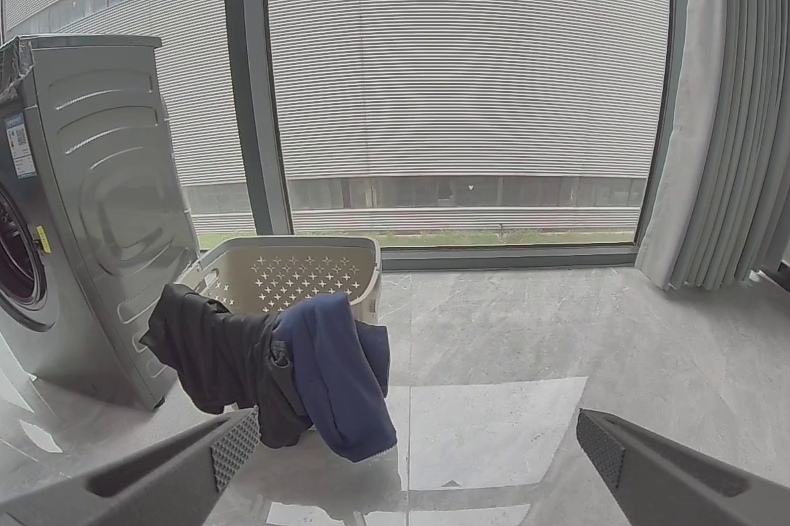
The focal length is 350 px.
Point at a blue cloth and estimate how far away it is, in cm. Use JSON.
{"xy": [338, 355], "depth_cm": 50.7}
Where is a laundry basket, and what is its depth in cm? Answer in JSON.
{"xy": [267, 272], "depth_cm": 78.1}
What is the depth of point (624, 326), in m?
0.953
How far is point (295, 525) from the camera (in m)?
0.488
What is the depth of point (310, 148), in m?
1.188
